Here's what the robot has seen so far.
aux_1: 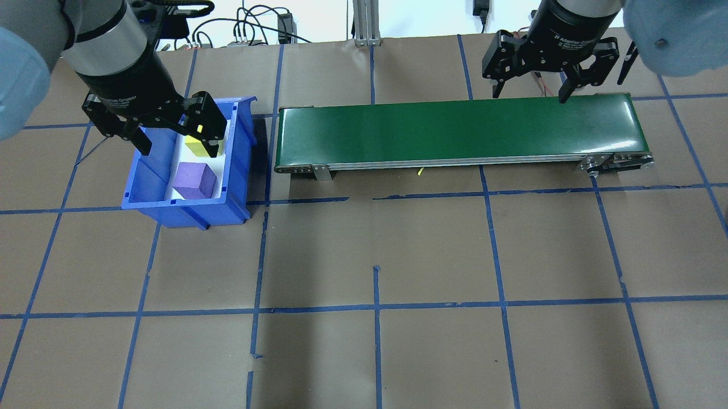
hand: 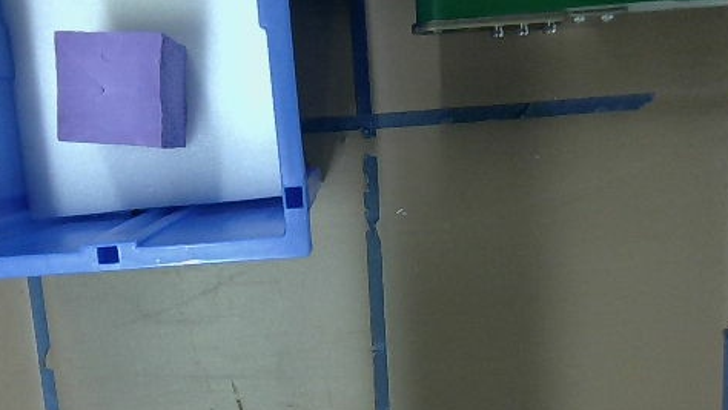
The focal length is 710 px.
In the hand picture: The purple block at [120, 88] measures 7.3 cm across.
